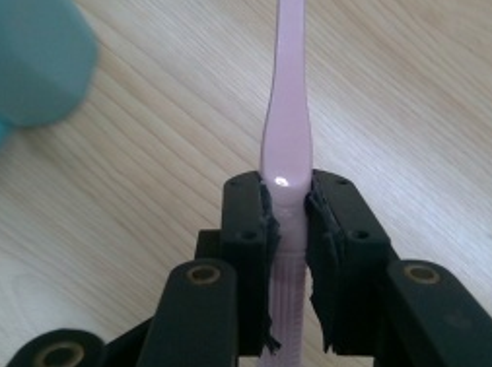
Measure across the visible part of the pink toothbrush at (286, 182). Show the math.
Actual size ≈ 1.0 cm
Edges: (264, 182), (309, 182)
Size in pixels = 309 − 264 = 45 px
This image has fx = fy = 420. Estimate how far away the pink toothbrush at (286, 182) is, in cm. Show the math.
Distance from the camera = focal length × actual size ÷ size in pixels = 420 × 1.0 ÷ 45 = 9.3 cm
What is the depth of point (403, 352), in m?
0.07
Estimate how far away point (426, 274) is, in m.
0.07
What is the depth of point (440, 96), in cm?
20.8
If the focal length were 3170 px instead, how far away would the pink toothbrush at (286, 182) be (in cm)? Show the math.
Distance from the camera = focal length × actual size ÷ size in pixels = 3170 × 1.0 ÷ 45 = 70.4 cm
